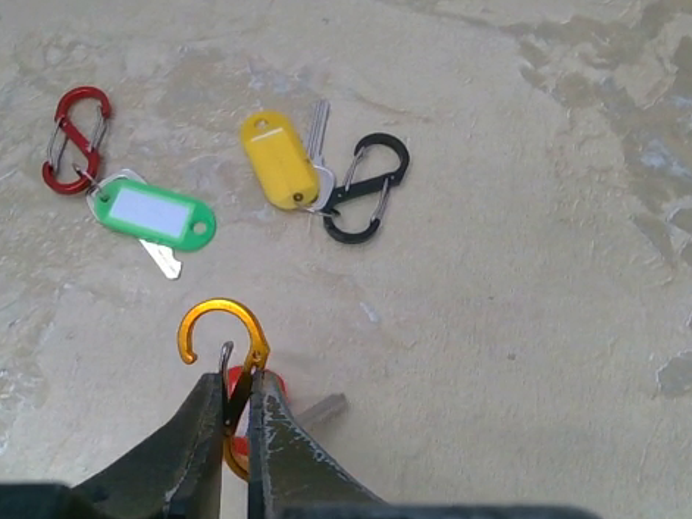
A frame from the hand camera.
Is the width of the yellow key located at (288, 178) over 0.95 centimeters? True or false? True.
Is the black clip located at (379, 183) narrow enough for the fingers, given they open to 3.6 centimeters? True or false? True.
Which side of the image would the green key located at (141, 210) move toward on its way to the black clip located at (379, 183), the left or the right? Right.
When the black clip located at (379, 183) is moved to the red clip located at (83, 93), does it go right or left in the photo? Left.
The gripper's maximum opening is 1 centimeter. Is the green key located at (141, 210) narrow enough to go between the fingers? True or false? False.
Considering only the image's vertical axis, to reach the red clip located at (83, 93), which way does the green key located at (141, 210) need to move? Up.
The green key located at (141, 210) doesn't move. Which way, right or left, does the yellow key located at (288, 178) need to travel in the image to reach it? Left.
